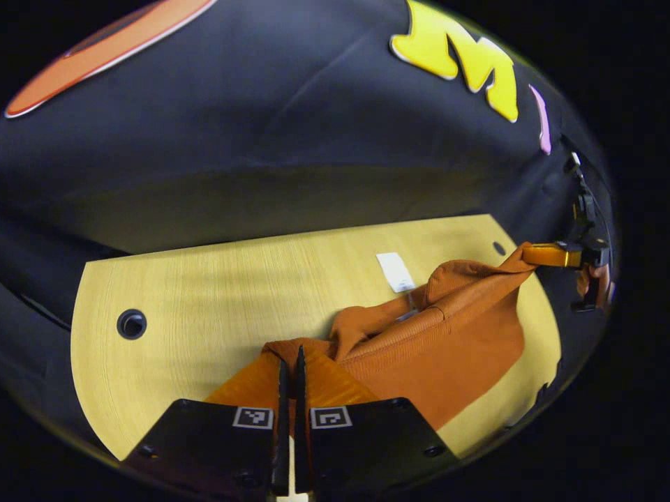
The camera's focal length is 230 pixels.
Tell me the distance from the viewpoint to point <451, 234>. Tell me briefly.
Depth: 50.2 centimetres.
Quick one: the wooden table near <200, 293> nearer the lens than the white paper tag near <396, 272>?
Yes
Calculate the distance from point <463, 250> to the white paper tag near <396, 272>. Tell me briefly.
Close to 23.3 centimetres.
